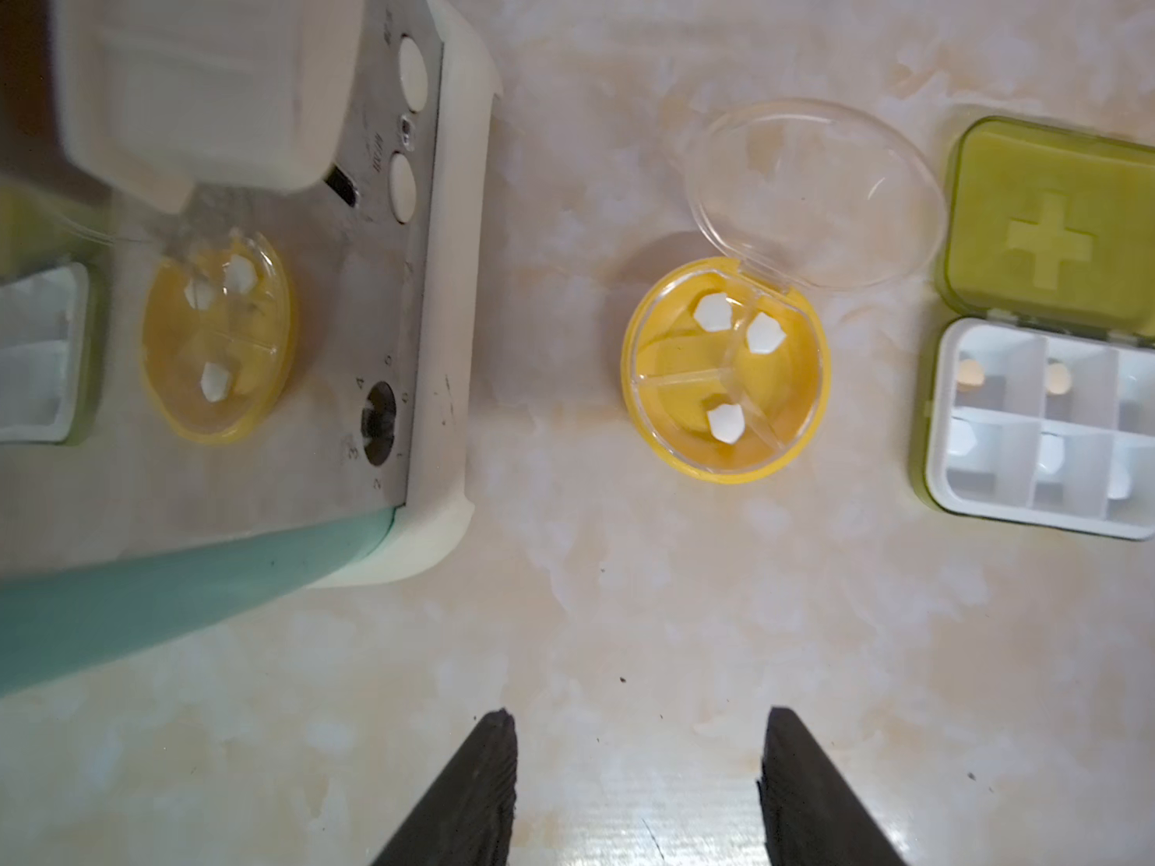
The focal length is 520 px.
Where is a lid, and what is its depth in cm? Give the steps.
Position in the image: (1075, 209)
Endpoints: (1054, 324), (1086, 133)
Span in pixels = sqrt((1086 - 1054)^2 + (324 - 133)^2) = 194 px
Real span ≈ 7.2 cm
Depth = focal length * real span / span in pixels = 520 * 7.2 / 194 = 19.3 cm
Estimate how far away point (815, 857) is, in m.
0.069
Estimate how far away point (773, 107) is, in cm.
19.8
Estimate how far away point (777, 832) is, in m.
0.086
